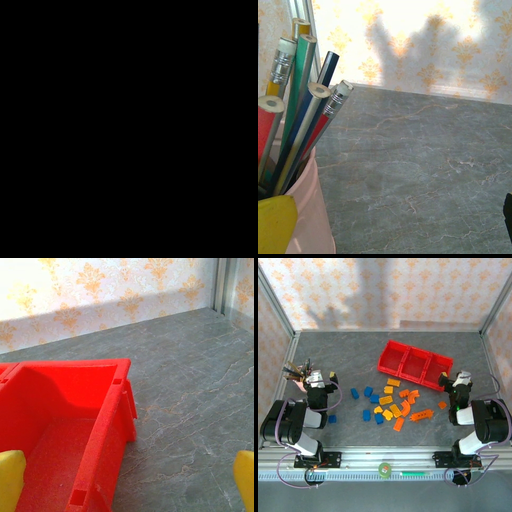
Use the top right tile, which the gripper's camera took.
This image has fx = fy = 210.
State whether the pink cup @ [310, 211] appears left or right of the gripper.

left

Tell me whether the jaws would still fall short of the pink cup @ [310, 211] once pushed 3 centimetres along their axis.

No.

